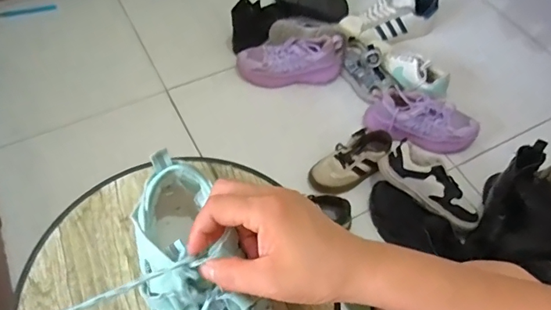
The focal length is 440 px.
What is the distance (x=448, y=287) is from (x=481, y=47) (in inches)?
48.02

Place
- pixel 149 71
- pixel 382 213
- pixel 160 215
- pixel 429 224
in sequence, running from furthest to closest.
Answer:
pixel 149 71
pixel 382 213
pixel 429 224
pixel 160 215

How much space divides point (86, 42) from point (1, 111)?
28.3 cm

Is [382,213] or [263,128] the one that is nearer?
[382,213]

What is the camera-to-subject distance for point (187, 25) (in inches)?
47.77

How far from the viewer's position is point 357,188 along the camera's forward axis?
96.5 cm

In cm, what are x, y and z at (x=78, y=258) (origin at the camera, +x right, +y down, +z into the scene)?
(-18.4, 9.6, 40.7)

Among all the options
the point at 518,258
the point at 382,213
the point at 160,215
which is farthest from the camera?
the point at 382,213

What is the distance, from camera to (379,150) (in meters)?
0.97

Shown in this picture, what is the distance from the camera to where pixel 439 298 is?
0.28m

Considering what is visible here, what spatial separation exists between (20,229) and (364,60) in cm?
84.3

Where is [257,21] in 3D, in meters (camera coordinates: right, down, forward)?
(-0.047, -0.342, 1.111)

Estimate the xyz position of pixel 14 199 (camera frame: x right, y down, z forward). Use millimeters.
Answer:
(-529, 91, 883)

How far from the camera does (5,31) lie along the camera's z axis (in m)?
1.13

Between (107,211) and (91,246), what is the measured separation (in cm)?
3.7

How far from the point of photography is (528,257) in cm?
66.9

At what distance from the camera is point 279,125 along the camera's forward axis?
1.05 metres

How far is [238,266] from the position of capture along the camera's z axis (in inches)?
11.42

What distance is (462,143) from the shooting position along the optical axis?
100.1cm

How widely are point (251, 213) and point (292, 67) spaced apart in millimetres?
815

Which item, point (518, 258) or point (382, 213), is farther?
point (382, 213)

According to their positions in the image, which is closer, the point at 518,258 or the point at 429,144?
the point at 518,258

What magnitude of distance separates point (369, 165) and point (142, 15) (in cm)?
77.4
